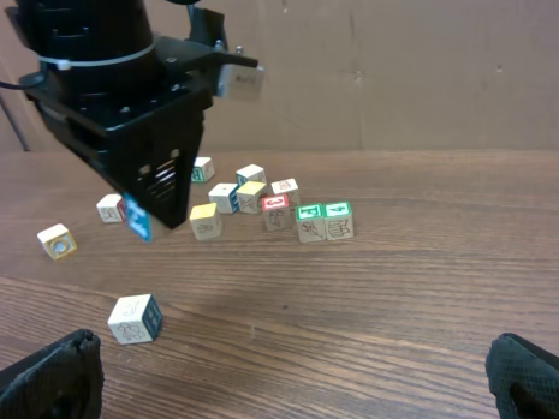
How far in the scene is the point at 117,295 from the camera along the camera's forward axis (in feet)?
1.360

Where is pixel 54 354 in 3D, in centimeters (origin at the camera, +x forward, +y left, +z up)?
(8.1, 4.5, -2.9)

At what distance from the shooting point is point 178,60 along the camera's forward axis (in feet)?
0.770

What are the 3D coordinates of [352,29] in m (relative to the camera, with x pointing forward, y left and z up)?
(0.548, -0.105, 0.257)

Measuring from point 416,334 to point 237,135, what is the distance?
51.3 cm

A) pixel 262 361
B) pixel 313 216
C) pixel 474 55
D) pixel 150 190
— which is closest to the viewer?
pixel 150 190

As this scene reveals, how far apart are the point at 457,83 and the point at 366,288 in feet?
1.143

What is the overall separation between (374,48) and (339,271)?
0.346 m

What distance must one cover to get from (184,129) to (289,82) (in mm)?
430

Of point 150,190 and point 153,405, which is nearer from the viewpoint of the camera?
point 150,190

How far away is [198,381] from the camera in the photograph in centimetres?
30.4

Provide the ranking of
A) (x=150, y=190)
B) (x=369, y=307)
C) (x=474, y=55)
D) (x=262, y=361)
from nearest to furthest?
(x=150, y=190) < (x=262, y=361) < (x=369, y=307) < (x=474, y=55)

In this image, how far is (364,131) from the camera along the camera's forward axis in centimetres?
61.8

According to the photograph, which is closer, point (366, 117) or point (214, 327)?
point (214, 327)

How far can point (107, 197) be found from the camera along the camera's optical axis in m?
0.559

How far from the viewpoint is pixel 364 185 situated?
0.526 m

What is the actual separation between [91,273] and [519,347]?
0.468 metres

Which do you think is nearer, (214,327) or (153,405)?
(153,405)

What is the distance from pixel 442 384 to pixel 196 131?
23.5 cm

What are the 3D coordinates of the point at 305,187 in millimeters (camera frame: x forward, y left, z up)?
(550, -38, 30)

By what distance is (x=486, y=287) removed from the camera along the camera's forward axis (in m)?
0.328

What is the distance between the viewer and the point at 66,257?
1.645 ft

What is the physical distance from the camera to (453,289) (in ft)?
1.095
